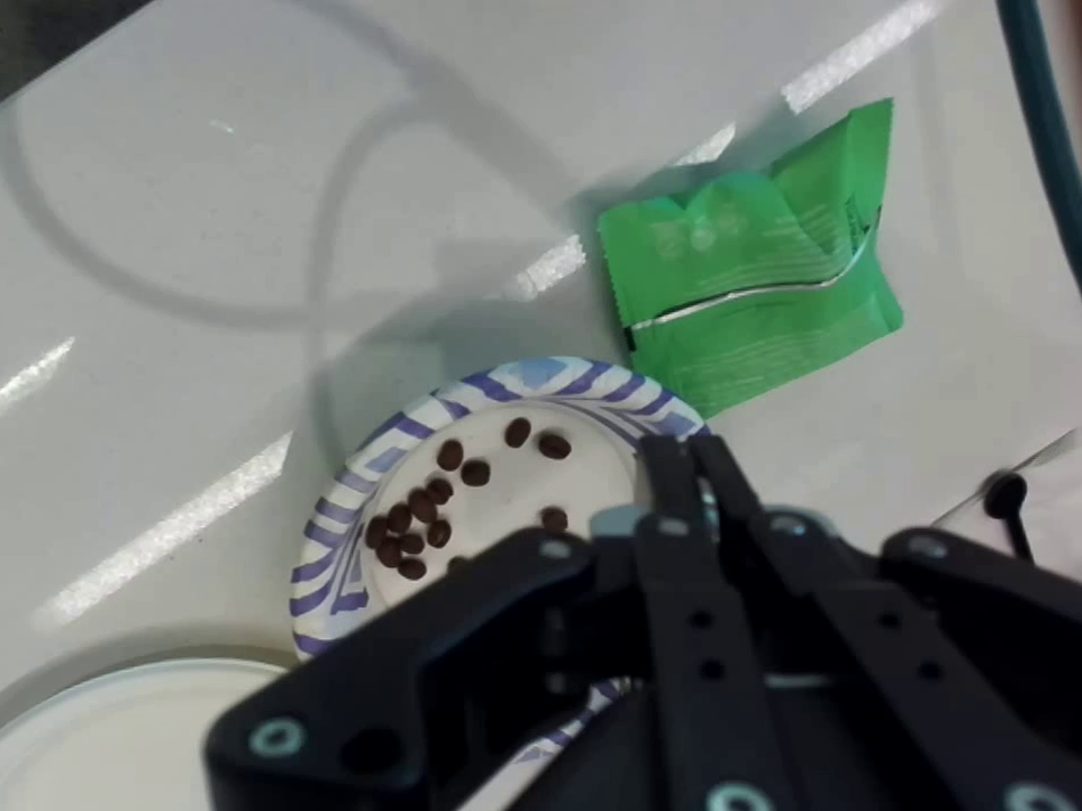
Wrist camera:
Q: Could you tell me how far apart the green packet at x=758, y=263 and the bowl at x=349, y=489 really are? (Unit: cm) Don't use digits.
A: Fourteen centimetres.
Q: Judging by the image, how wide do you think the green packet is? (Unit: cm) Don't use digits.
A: Nine centimetres.
